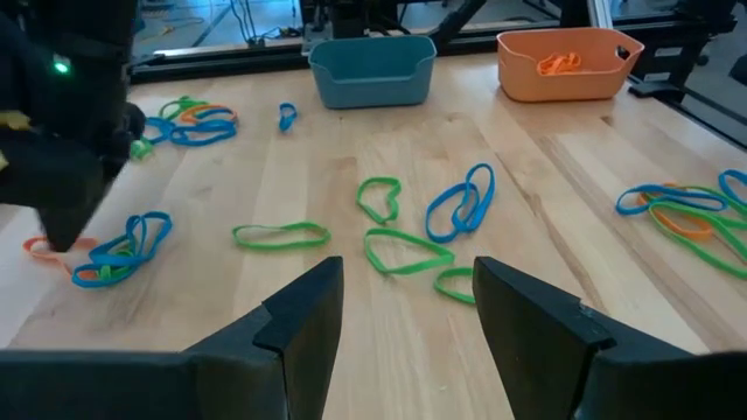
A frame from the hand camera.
With the camera unmoved, the horizontal direction the orange basket near (595, 82) must move in to be centred is left.
If the robot picked up the orange basket near (595, 82), it would carry it to the teal basket near (371, 70) by moving it to the left in the frame.
